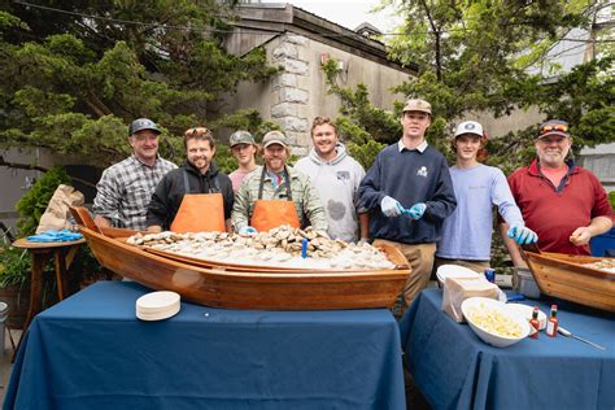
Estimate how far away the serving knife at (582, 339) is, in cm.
154.0
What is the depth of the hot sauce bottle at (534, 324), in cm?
155.1
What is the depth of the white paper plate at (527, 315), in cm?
165.8
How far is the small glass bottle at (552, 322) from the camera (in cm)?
155.9
